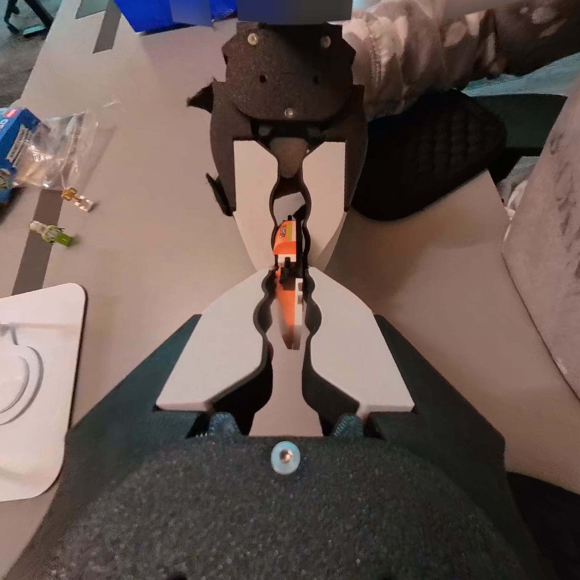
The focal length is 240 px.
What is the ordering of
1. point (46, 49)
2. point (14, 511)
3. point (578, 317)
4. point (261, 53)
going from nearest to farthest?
point (261, 53) → point (578, 317) → point (14, 511) → point (46, 49)

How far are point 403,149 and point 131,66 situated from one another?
1.776 ft

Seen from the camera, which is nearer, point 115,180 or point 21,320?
point 21,320

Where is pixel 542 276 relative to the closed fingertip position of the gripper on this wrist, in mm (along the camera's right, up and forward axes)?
(213, 2, 60)

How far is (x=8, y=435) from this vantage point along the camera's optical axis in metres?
0.262

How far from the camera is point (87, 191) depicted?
368 mm

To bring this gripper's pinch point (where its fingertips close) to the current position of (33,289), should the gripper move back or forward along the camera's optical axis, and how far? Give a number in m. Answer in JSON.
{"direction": "forward", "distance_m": 0.181}

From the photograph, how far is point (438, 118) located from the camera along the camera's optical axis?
0.277 metres

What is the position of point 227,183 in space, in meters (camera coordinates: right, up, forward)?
(-0.038, 0.065, 0.148)

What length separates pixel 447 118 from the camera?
0.275 meters

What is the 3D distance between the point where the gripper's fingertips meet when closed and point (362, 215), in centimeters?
17.6

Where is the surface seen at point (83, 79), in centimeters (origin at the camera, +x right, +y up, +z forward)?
(-40.6, 41.3, 47.9)

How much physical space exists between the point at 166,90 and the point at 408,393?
565 millimetres

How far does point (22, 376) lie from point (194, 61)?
1.785 feet

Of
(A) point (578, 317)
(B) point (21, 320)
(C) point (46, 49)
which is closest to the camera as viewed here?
(A) point (578, 317)

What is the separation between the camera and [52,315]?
0.993ft

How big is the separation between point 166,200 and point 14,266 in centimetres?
23.6

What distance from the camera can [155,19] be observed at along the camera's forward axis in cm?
47.2

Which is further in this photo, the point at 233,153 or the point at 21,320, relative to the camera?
the point at 21,320

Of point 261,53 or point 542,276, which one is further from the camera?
point 542,276

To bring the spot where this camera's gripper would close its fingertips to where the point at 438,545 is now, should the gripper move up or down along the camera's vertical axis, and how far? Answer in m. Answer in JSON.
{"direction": "down", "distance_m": 0.050}

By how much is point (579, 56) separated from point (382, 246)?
1.132m

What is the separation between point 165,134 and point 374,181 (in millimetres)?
333

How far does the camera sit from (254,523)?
4.1 centimetres

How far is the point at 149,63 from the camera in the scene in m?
0.455

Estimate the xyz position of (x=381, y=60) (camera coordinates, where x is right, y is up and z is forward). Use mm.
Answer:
(77, 192, 204)

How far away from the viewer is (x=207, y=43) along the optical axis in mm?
444
